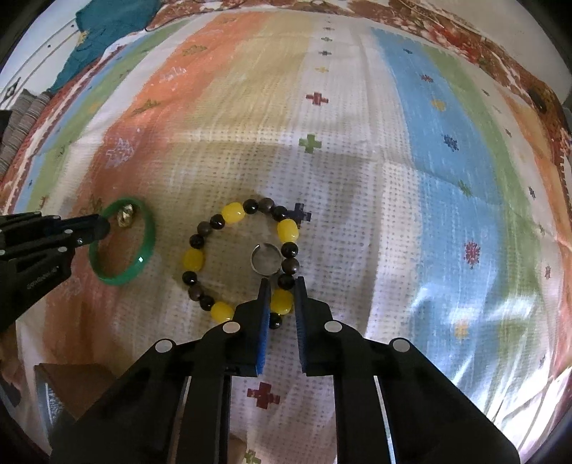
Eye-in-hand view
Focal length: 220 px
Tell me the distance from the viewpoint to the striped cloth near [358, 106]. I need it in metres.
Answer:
Close to 0.168 metres.
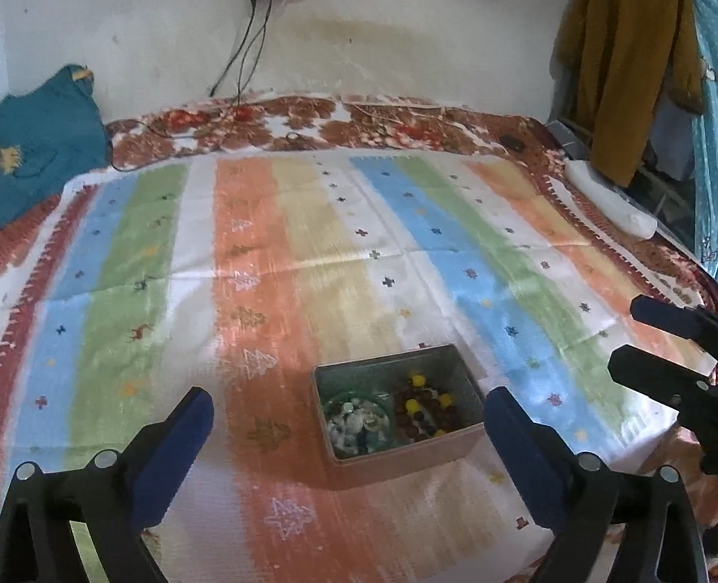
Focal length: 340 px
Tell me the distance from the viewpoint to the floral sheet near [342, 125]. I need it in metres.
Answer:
Close to 0.894 metres.
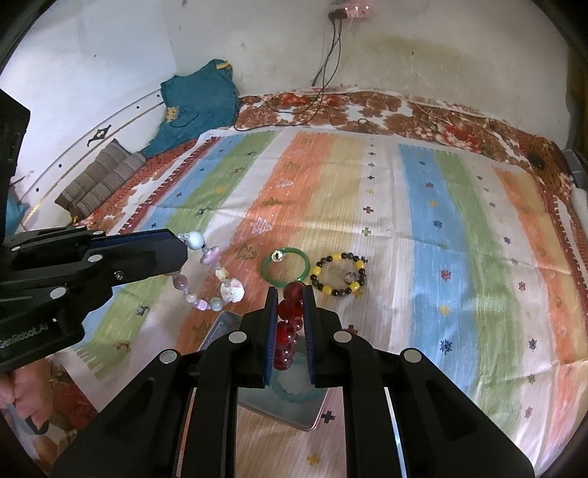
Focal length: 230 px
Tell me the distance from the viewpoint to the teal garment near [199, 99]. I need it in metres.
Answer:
Close to 0.833 metres.
